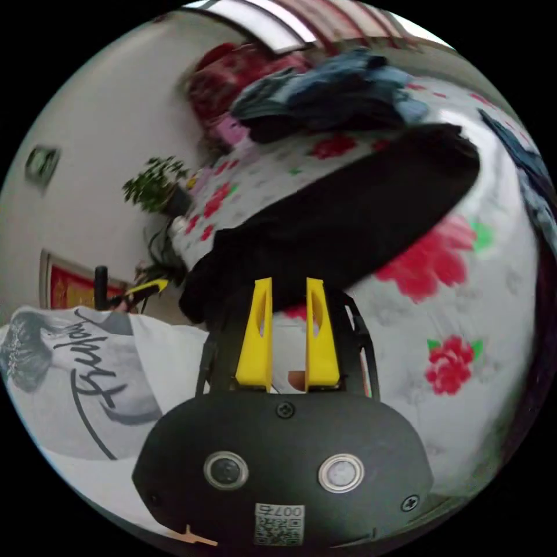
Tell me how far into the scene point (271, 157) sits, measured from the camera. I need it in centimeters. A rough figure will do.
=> 53
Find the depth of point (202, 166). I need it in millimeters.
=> 1093
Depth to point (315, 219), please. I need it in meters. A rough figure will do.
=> 0.30
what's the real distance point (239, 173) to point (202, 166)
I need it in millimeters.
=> 822
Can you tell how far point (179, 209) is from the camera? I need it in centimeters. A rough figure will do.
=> 82
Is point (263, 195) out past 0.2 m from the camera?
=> Yes
